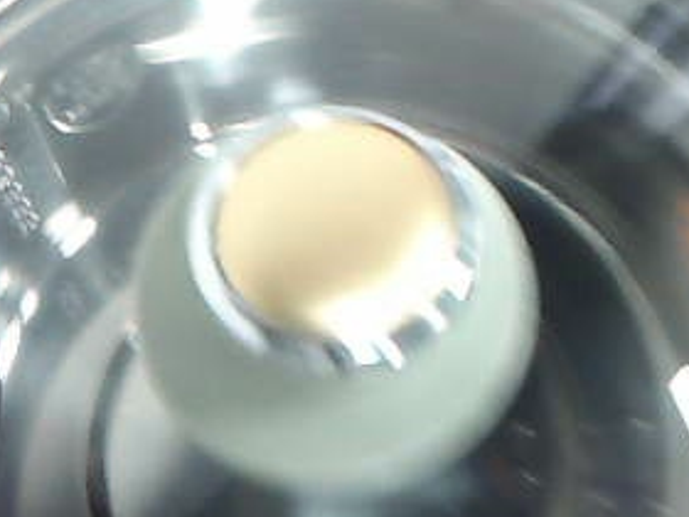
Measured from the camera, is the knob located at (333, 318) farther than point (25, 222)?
no
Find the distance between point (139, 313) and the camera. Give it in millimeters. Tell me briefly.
About 208 mm from the camera.
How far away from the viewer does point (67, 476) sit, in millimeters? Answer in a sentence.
It's about 309 mm away.
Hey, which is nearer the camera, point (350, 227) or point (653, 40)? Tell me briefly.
Point (350, 227), I think.
